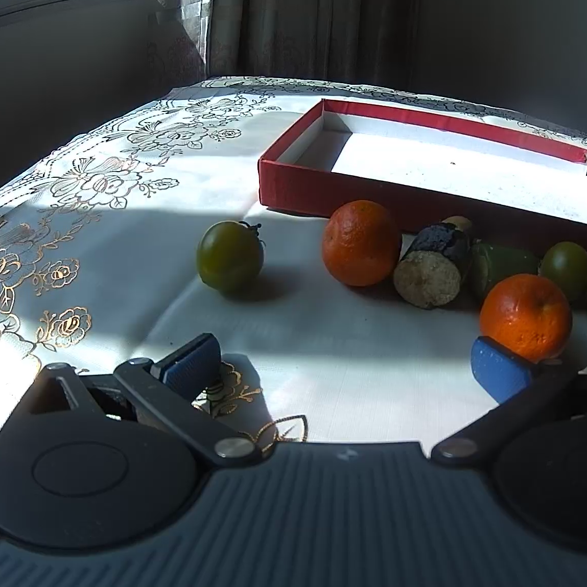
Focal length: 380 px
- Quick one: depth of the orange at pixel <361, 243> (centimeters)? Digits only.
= 17.7
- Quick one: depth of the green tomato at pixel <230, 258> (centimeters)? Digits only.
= 17.3
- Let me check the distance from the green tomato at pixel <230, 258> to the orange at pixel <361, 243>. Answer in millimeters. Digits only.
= 62
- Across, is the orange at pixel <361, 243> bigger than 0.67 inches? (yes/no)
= yes
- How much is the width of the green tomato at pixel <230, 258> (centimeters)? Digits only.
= 3.4
